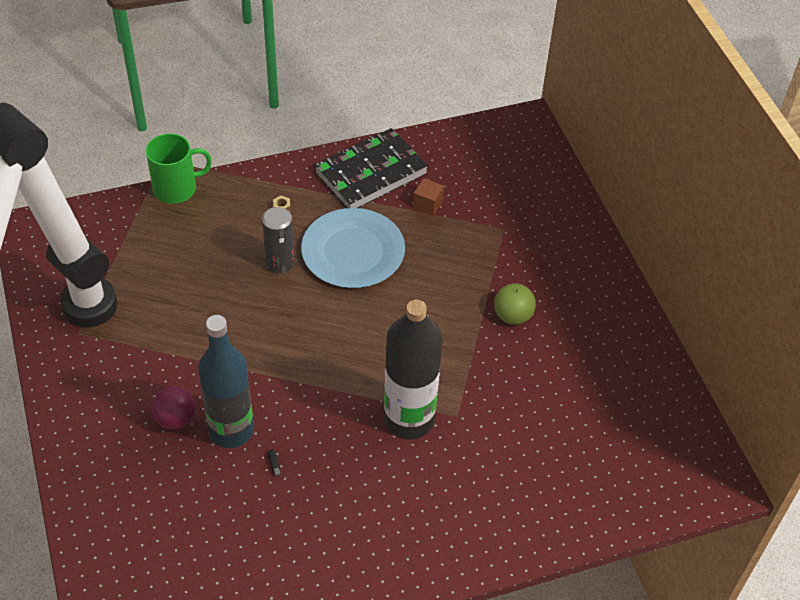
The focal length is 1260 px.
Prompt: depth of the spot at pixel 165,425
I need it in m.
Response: 2.10

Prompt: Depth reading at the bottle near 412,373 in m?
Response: 1.98

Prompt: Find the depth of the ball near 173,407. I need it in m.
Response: 2.08

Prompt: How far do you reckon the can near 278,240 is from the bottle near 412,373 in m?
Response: 0.43

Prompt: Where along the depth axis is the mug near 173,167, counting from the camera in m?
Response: 2.37

